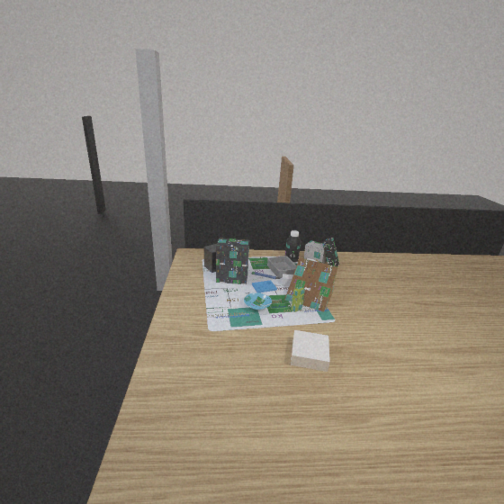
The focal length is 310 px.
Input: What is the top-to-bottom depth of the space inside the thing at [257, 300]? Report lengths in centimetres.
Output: 1.6 cm.
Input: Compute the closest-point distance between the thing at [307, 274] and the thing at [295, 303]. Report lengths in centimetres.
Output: 1.4 cm.
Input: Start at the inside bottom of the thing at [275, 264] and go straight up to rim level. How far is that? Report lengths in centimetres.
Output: 2.4 cm.
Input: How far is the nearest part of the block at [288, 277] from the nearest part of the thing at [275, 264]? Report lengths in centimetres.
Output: 2.4 cm.
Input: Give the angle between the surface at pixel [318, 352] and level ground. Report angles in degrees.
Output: 0 deg.
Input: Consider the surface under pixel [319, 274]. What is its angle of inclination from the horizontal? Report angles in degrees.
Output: 40 deg.
